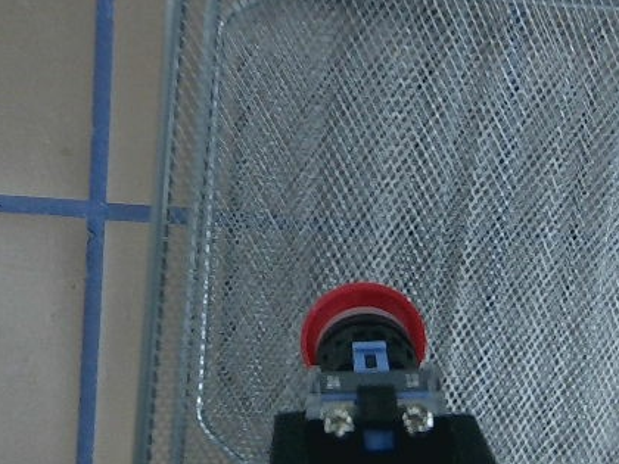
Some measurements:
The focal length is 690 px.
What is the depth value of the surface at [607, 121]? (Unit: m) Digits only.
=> 0.394
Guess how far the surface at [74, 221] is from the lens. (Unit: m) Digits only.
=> 0.401
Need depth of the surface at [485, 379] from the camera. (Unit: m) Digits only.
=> 0.408
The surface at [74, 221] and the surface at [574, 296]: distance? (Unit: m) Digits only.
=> 0.297
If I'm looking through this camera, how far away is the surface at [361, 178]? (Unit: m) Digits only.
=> 0.393
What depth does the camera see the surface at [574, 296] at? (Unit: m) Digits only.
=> 0.407
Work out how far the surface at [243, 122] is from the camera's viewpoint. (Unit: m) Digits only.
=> 0.391
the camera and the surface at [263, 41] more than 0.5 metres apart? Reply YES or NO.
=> NO.
